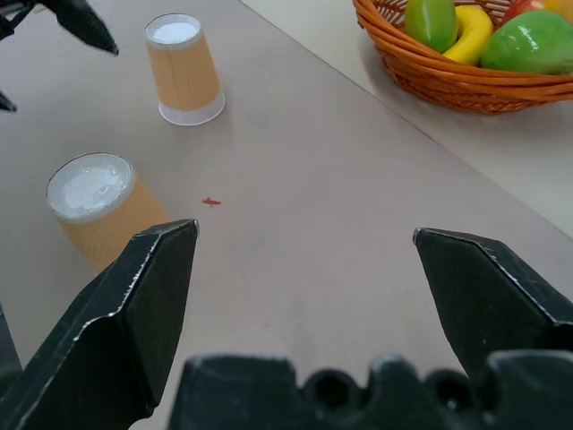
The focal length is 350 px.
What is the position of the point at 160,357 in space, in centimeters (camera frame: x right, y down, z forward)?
(-2.4, 2.9, 7.1)

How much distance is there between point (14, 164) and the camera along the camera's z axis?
34.5 cm

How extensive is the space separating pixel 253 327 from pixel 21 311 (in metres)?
0.175

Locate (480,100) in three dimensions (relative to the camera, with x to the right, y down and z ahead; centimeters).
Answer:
(18.7, -10.6, 33.4)

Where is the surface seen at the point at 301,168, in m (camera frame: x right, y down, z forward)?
(0.017, -0.042, 0.337)

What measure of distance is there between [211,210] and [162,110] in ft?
0.452

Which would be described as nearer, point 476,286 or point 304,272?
point 476,286

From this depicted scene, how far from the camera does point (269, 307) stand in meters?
0.262

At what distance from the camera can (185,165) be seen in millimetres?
343

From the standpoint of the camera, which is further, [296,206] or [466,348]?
[296,206]

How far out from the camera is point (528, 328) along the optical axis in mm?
61

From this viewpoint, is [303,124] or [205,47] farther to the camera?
[303,124]

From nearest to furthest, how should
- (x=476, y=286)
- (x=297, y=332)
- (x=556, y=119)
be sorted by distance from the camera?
(x=476, y=286) < (x=297, y=332) < (x=556, y=119)

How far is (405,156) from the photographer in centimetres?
34.3

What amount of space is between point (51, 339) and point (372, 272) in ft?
0.808

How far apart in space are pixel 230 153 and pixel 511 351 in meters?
0.312

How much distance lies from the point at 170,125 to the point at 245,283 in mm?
200

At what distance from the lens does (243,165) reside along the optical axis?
34.1 cm

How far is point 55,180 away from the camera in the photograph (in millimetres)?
215

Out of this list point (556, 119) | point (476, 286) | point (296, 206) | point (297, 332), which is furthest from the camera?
point (556, 119)

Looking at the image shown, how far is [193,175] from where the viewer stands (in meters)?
0.336

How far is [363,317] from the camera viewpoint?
257 mm
